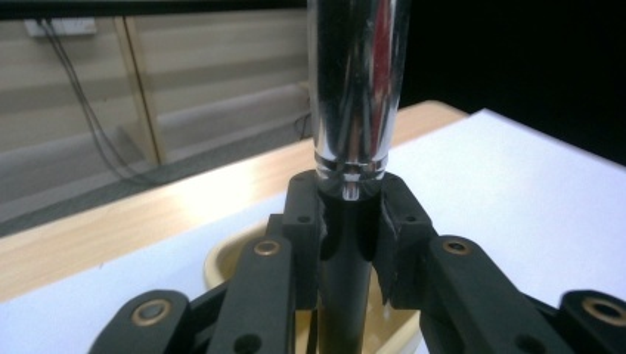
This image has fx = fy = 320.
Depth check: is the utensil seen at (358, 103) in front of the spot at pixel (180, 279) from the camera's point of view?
Yes.
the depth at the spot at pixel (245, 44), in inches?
About 55.8 inches.
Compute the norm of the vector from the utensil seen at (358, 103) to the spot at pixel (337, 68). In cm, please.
Roughly 0.9 centimeters.
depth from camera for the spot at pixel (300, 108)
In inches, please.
Somewhere near 73.4 inches.
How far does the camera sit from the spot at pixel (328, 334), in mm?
104 millimeters or so.
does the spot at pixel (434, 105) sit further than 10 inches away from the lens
Yes.
